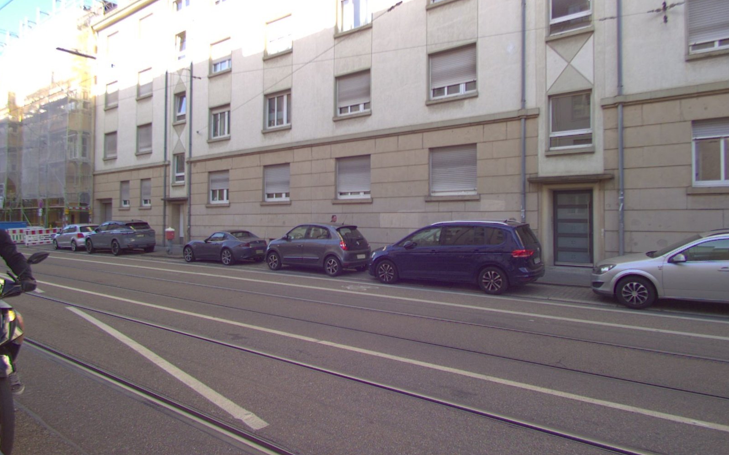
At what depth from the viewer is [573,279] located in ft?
40.5

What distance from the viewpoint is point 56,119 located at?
2917 centimetres

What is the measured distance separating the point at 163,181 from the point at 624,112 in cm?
2212

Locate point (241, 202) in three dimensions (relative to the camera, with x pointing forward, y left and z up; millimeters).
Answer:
(21277, 5859, 1152)

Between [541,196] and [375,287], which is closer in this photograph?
[375,287]

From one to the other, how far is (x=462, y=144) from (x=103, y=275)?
461 inches

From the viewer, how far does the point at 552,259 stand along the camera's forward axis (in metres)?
13.8

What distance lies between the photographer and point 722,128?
1162 centimetres

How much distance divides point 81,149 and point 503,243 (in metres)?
29.2

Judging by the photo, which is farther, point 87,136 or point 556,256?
point 87,136

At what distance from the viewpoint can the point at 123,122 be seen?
90.9 ft

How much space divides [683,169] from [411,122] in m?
7.91

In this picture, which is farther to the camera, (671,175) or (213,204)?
(213,204)

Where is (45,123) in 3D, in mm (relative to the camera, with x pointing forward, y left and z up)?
(30309, 22414, 7099)

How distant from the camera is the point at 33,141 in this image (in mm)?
31402

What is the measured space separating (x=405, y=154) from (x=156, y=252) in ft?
45.5

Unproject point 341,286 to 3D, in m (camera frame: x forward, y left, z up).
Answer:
(11.18, 0.56, -1.40)

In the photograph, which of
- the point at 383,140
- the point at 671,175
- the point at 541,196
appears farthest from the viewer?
the point at 383,140

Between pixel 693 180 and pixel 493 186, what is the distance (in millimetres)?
4902

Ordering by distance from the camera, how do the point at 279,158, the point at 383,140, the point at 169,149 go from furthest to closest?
1. the point at 169,149
2. the point at 279,158
3. the point at 383,140

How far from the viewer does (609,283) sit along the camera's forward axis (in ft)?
30.8

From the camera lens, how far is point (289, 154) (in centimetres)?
1948

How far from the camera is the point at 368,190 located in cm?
1748
